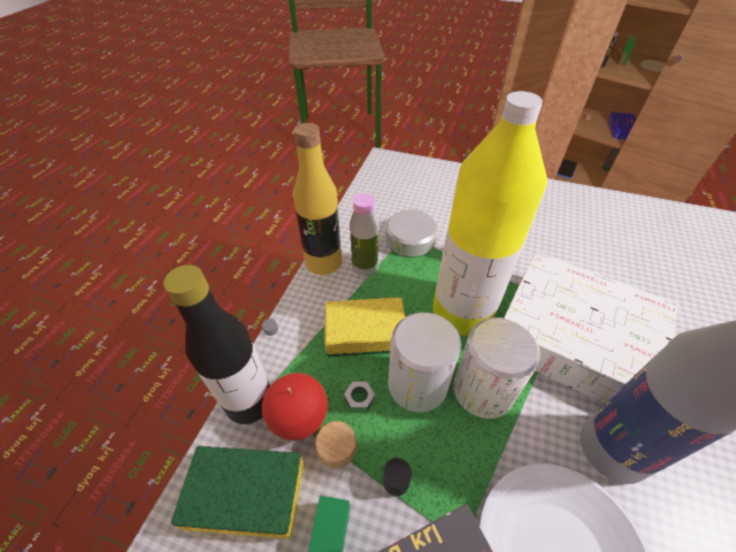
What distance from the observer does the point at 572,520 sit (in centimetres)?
40.9

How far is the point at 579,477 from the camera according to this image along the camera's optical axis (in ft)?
1.37

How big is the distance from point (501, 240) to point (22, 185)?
8.015 feet

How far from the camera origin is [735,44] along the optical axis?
4.247 ft

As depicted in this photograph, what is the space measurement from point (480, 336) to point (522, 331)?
47 mm

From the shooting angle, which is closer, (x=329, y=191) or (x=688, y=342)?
(x=688, y=342)

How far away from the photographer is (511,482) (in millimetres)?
417

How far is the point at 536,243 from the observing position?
679 mm

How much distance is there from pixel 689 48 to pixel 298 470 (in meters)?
1.80

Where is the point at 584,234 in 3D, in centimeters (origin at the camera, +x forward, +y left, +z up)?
(69.3, -37.5, 7.3)

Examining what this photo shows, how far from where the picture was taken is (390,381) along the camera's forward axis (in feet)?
1.57

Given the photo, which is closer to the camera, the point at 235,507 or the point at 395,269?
the point at 235,507

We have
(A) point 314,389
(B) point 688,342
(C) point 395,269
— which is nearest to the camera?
(B) point 688,342

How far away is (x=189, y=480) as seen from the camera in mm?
412

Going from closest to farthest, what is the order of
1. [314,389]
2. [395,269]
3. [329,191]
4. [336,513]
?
1. [336,513]
2. [314,389]
3. [329,191]
4. [395,269]

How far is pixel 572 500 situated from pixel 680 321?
1.077 ft

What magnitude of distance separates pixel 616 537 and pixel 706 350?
8.61 inches

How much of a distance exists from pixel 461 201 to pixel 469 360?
0.17 m

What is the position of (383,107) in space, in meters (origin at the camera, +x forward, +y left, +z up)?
(2.478, -0.096, 1.041)

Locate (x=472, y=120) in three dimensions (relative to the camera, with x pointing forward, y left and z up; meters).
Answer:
(2.368, -0.614, 0.920)

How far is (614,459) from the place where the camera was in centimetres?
41.2

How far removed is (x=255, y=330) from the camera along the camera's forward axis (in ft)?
4.62

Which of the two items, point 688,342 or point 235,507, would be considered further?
point 235,507
